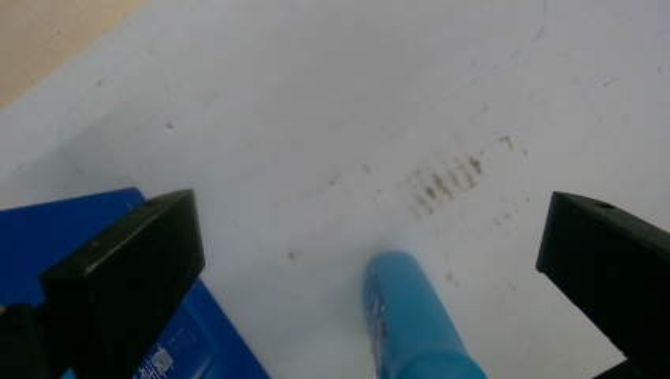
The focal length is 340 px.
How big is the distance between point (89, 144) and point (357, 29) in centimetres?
25.3

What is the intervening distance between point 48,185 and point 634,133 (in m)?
0.516

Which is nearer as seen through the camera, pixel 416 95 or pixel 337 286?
pixel 416 95

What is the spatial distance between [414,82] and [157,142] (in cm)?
22.8

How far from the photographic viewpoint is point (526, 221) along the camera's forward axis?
304mm

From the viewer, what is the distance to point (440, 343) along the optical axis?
0.168 m

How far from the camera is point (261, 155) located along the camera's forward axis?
0.981ft

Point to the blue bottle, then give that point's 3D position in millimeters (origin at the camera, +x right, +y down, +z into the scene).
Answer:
[410,321], at (42, 75, 194)

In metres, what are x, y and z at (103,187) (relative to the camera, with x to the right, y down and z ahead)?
(-0.207, -0.002, 0.304)

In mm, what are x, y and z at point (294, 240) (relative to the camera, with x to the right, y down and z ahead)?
(-37, 46, 309)

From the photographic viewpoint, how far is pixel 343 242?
30.9 cm

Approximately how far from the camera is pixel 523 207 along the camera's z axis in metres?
0.302

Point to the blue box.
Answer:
(86, 229)

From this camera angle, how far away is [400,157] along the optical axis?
0.976 ft

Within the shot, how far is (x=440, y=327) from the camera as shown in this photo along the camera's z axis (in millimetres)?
186

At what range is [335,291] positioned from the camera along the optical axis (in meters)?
0.315

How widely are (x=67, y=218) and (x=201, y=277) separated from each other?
12.6cm
